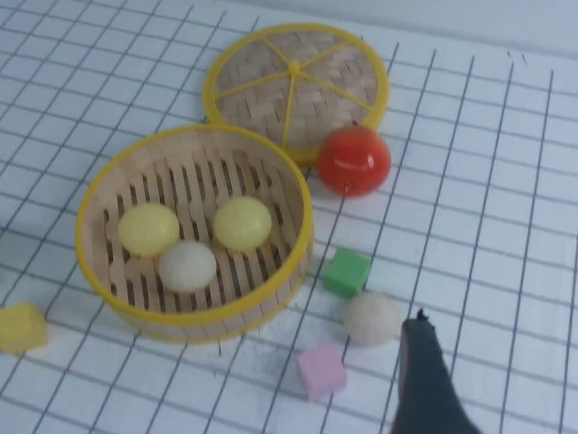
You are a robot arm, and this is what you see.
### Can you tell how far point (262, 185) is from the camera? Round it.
56 cm

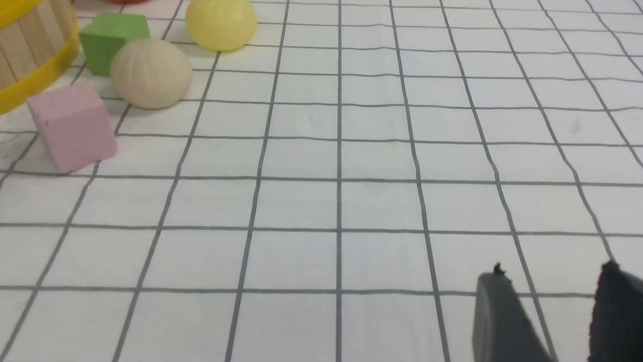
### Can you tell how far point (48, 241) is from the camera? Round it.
28 cm

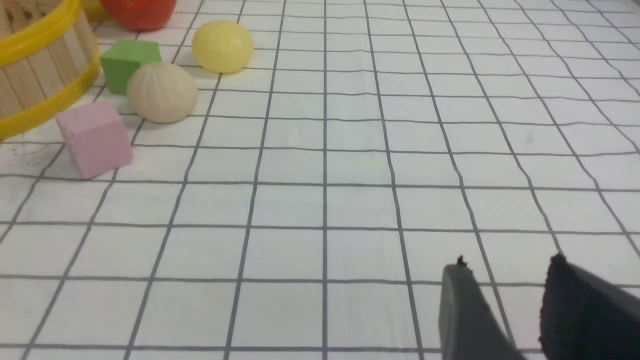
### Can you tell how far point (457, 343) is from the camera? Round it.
8 cm

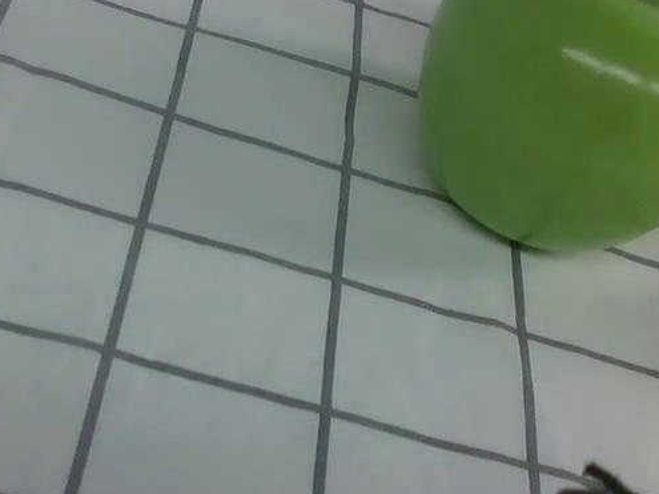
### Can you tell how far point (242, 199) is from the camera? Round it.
29 cm

